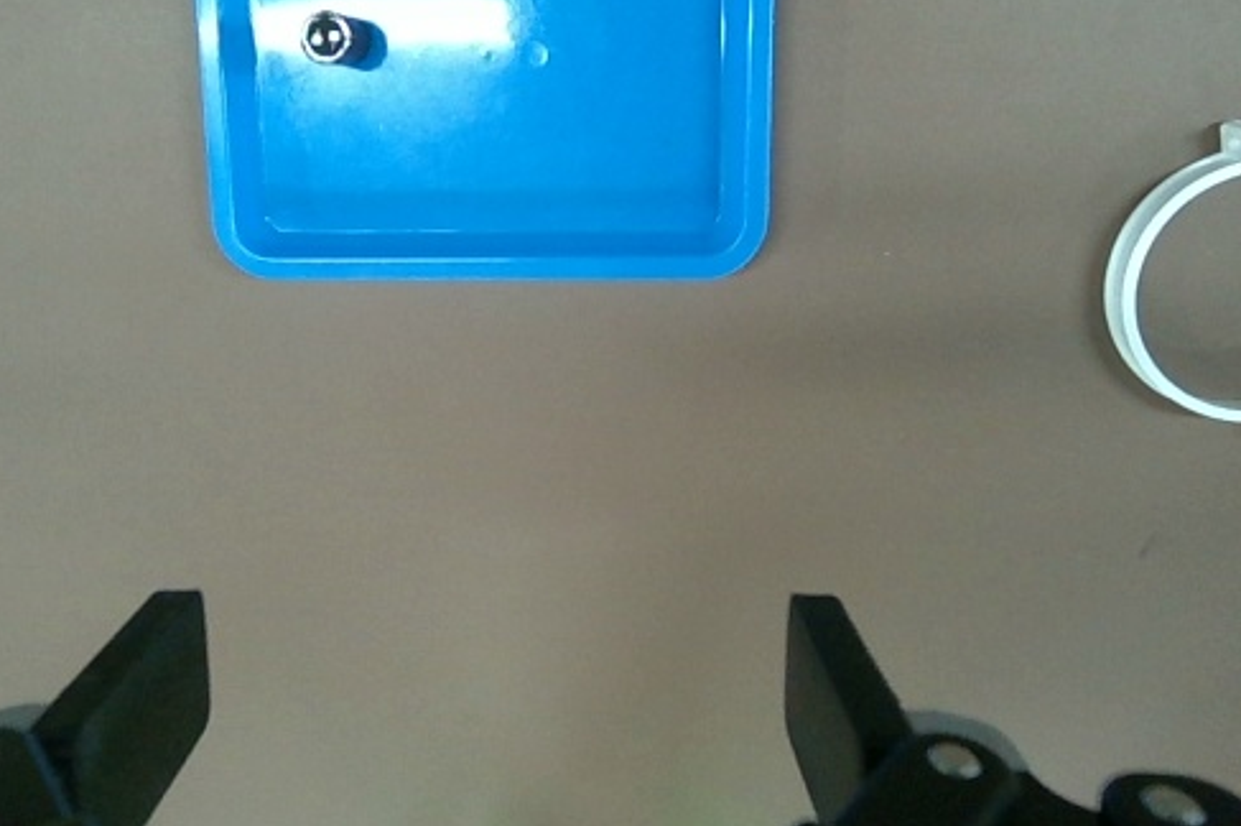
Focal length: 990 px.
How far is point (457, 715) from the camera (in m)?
0.684
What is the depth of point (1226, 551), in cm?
62.9
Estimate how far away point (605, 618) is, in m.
0.664
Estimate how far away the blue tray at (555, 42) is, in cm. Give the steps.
Physical size ≈ 33.2 cm
Edges: (202, 42), (770, 42)
Apparent size = 770 − 202 = 568 px
Depth = focal length × physical size ÷ apparent size = 990 × 33.2 ÷ 568 = 57.9 cm
